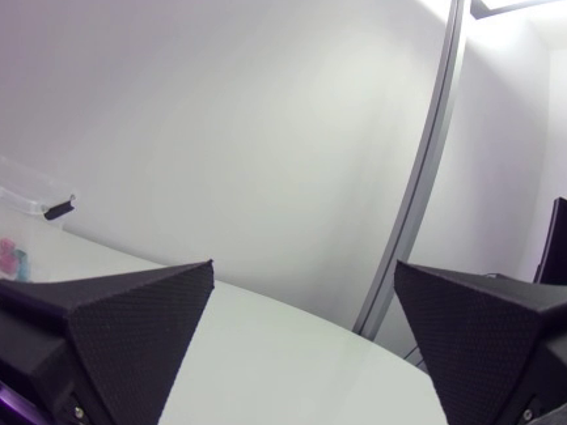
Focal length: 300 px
Input: How much further from the lens than the point at (x=73, y=267) is the point at (x=314, y=130)?
a: 33 cm b: 20 cm c: 53 cm
Output: a
Input: How much further from the lens than the point at (x=291, y=59) is the point at (x=411, y=68)?
a: 61 cm b: 131 cm c: 28 cm d: 13 cm
Output: d
Input: How much further from the lens than the point at (x=211, y=9) is the point at (x=496, y=256)?
a: 29 cm b: 62 cm c: 131 cm d: 277 cm
Output: b
Input: Tell me how far into the scene the point at (x=269, y=15) sits, measured from the camera.
a: 73 cm b: 43 cm
Output: a
Input: Distance between the point at (x=496, y=256) and the point at (x=269, y=15) please
a: 230 cm b: 338 cm c: 499 cm d: 156 cm
Output: d
Input: If you measured straight from the point at (x=314, y=130) to the point at (x=73, y=267) with a ruler, what would you get?
a: 129 cm b: 73 cm c: 227 cm d: 401 cm
Output: b
